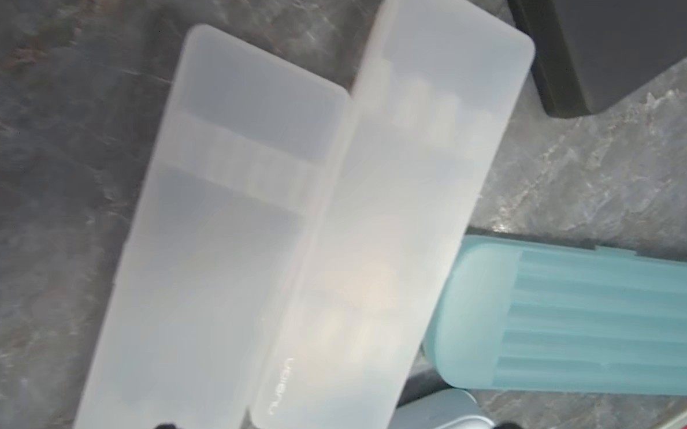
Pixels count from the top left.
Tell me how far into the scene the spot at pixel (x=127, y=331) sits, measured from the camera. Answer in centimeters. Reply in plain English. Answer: From the lens, the spot at pixel (x=127, y=331) is about 16.6 cm away.
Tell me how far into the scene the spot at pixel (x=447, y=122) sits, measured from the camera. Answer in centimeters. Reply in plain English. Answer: From the lens, the spot at pixel (x=447, y=122) is about 18.0 cm away.
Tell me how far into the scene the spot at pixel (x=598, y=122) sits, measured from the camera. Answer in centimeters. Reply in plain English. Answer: From the lens, the spot at pixel (x=598, y=122) is about 22.1 cm away.
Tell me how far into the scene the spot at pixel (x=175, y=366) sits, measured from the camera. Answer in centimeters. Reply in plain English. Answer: From the lens, the spot at pixel (x=175, y=366) is about 17.3 cm away.
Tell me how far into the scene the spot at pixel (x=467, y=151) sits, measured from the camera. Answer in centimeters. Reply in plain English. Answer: From the lens, the spot at pixel (x=467, y=151) is about 18.4 cm away.
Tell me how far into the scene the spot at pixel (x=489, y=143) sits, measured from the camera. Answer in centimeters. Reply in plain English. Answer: From the lens, the spot at pixel (x=489, y=143) is about 18.6 cm away.
